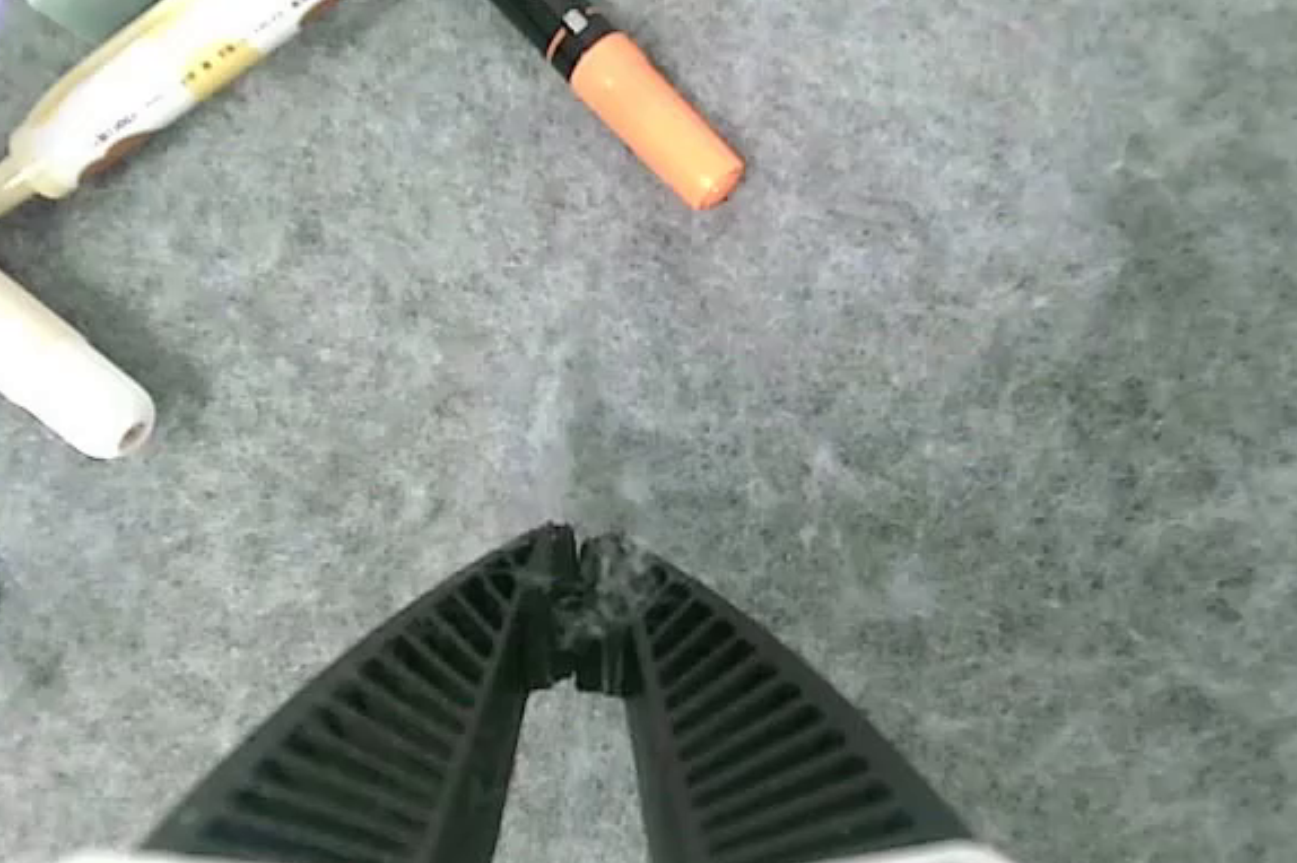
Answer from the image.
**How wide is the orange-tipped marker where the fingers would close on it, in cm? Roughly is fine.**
1

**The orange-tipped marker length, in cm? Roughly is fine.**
3

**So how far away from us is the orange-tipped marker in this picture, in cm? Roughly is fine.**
14

